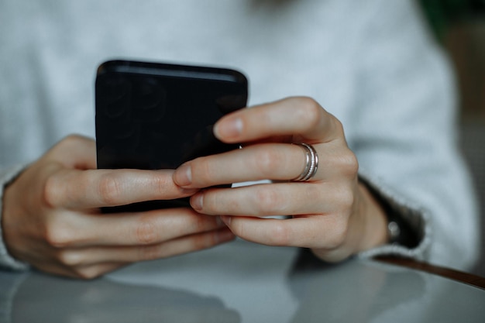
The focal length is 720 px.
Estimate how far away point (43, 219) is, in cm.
41.6
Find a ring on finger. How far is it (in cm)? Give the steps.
Pixel: (308, 163)
Edge pixels: (305, 180), (310, 145)
Size in pixels = √((310 − 305)² + (180 − 145)²) = 35 px
Actual size ≈ 1.9 cm
Depth = focal length × actual size ÷ size in pixels = 720 × 1.9 ÷ 35 = 39.1 cm
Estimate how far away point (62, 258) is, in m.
0.42
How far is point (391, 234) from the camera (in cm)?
50.3
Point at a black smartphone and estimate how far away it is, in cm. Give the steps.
Pixel: (162, 116)
Edge pixels: (97, 144), (245, 79)
Size in pixels = √((245 − 97)² + (144 − 79)²) = 162 px
Actual size ≈ 8.3 cm
Depth = focal length × actual size ÷ size in pixels = 720 × 8.3 ÷ 162 = 36.9 cm
